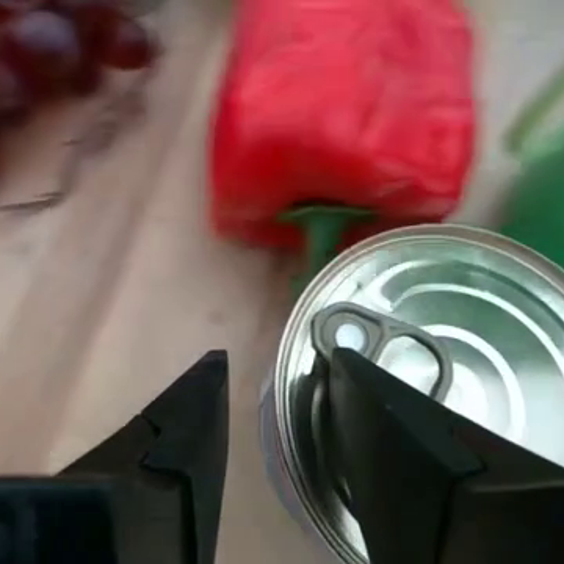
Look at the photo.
<question>If the silver pull-tab can at x=477, y=376 got shoved toward the red pepper at x=342, y=108, would it move to the right from the camera's view?</question>
<answer>no</answer>
<question>If the silver pull-tab can at x=477, y=376 is going to bump into the red pepper at x=342, y=108 by moving sideways, it has to move which way in the picture, left or right?</question>
<answer>left</answer>
